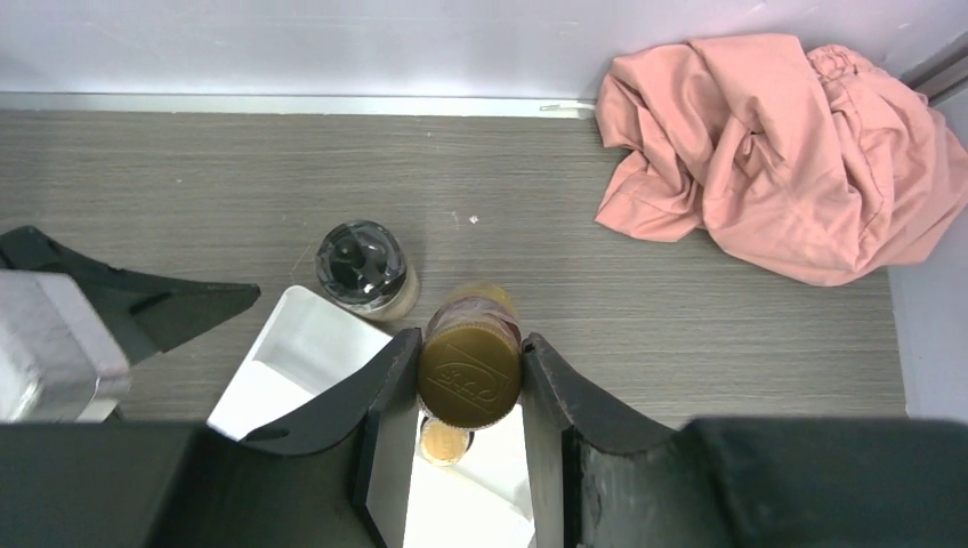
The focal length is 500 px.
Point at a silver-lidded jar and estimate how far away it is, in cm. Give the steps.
Pixel: (364, 268)
Endpoints: (326, 296), (402, 252)
Size in pixels = √((402 − 326)² + (296 − 252)²) = 88 px
Actual size ≈ 6.1 cm
Depth = focal length × actual size / size in pixels = 500 × 6.1 / 88 = 34.7 cm
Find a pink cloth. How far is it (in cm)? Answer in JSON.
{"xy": [798, 156], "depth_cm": 38.0}
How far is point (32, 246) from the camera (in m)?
0.18
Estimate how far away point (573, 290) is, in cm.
45.7
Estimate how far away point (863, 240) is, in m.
0.39
